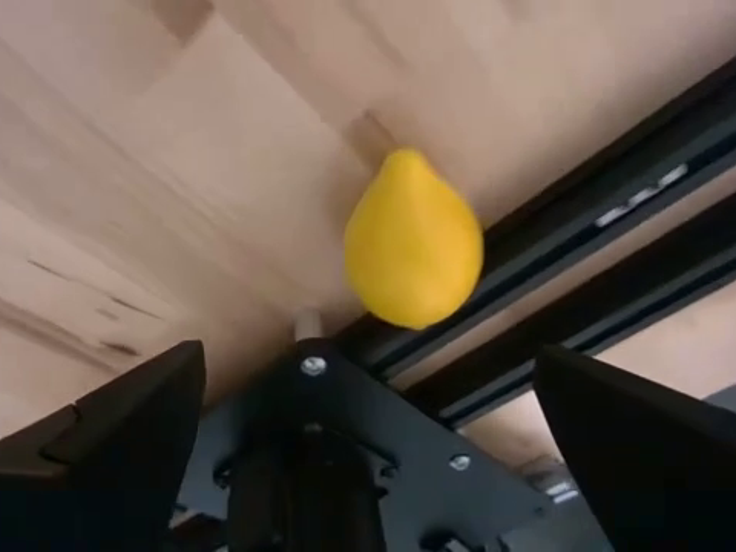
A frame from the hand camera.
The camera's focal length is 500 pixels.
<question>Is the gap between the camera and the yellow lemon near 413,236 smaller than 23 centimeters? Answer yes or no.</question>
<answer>Yes.</answer>
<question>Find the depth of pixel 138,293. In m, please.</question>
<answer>0.184</answer>
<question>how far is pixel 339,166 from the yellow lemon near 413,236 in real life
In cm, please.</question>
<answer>3.8</answer>
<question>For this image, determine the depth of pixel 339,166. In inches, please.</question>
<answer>6.6</answer>
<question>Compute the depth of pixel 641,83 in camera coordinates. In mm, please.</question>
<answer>169</answer>
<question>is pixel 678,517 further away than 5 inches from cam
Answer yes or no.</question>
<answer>No.</answer>
